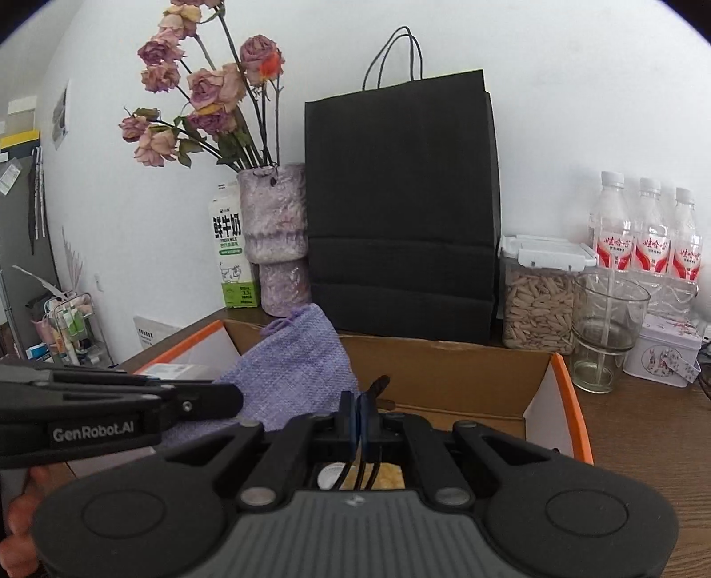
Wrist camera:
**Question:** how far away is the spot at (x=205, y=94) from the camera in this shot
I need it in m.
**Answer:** 0.319

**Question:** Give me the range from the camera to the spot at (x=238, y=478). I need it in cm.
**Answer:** 6.8

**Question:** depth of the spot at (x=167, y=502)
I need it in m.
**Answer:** 0.048

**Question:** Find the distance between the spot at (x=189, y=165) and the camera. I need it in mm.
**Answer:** 447

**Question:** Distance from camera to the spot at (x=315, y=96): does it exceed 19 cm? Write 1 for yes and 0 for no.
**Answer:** 1

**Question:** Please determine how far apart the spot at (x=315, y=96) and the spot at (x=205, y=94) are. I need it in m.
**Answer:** 0.210

